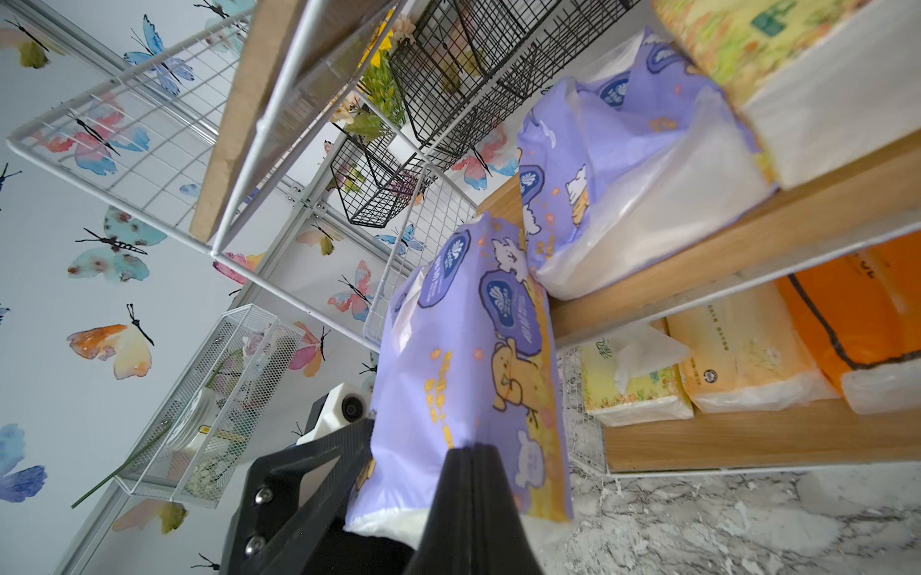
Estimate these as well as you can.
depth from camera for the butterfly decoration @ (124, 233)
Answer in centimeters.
58 cm

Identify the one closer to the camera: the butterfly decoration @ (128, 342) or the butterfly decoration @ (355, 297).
the butterfly decoration @ (128, 342)

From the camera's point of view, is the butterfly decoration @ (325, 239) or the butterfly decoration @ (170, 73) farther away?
the butterfly decoration @ (325, 239)

